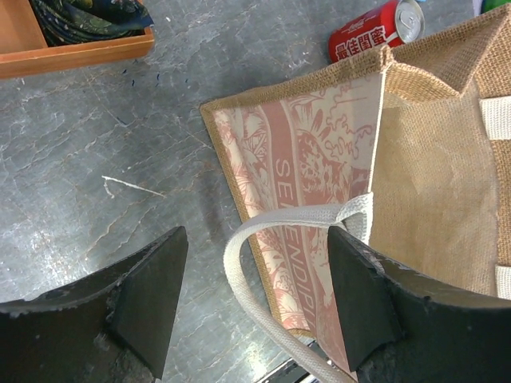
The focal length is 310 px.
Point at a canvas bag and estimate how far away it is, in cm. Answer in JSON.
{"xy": [441, 173], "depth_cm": 31.4}
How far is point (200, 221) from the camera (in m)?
0.376
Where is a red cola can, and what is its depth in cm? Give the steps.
Pixel: (394, 24)
Edges: (329, 41), (422, 14)
Size in the image = √((422 - 329)² + (41 - 14)²) = 97 px
True size ≈ 11.8 cm
Distance from the camera = focal length × true size / size in the image = 310 × 11.8 / 97 = 37.7 cm
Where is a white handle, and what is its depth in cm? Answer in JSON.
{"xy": [357, 211], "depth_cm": 16.8}
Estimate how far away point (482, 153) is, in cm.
27.7
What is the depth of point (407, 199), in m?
0.356
